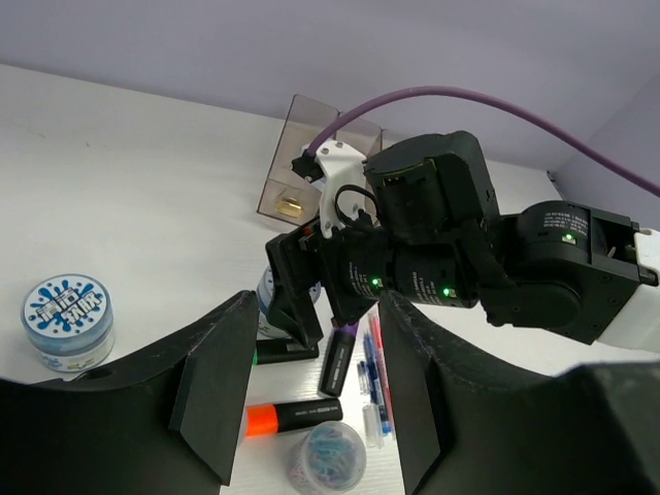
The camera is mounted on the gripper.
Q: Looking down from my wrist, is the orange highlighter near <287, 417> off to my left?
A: Yes
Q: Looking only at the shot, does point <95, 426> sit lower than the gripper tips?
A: Yes
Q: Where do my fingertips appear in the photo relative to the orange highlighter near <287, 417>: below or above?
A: Above
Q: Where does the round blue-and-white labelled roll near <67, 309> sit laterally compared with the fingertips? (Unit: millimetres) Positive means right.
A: -210
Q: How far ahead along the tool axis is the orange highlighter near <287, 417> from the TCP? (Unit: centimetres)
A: 4.2
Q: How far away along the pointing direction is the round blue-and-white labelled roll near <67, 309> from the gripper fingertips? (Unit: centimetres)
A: 8.9
